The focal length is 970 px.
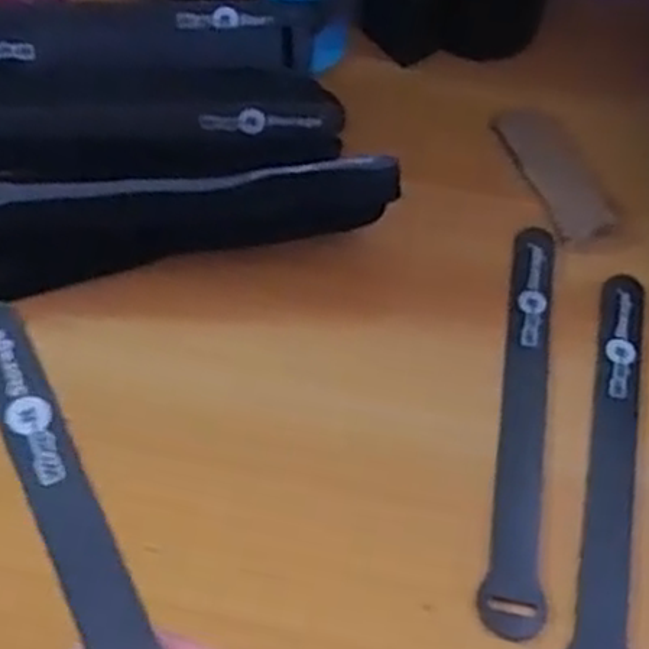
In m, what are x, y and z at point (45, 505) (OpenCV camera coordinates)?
(-0.086, 0.056, 0.294)

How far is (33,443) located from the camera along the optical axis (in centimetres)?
30.4

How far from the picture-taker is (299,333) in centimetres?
47.9

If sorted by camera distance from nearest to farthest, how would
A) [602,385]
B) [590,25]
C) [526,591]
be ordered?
[526,591]
[602,385]
[590,25]

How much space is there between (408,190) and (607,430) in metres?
0.16

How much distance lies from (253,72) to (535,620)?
295 mm

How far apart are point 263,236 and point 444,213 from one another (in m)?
0.10

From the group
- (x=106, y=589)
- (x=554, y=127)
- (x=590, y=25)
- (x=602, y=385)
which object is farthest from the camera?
(x=590, y=25)

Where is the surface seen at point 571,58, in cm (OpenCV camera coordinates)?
(14.9, -16.0, 59.2)

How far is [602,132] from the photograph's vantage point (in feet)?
1.79

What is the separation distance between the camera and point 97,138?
0.48m

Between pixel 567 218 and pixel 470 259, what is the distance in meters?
0.06

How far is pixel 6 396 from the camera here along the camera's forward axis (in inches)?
12.20

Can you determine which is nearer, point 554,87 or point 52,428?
point 52,428

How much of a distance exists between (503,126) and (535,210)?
0.212ft

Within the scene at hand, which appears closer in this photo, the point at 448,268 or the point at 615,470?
the point at 615,470

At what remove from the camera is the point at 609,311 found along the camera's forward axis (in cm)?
47.8

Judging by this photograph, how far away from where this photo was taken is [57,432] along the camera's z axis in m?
0.31

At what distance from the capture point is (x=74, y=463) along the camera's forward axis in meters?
0.31

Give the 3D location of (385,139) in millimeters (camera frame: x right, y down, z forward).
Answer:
(33, -101, 534)

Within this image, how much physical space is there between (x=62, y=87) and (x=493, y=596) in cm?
32.3

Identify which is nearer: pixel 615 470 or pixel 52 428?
pixel 52 428

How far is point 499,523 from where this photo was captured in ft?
1.36
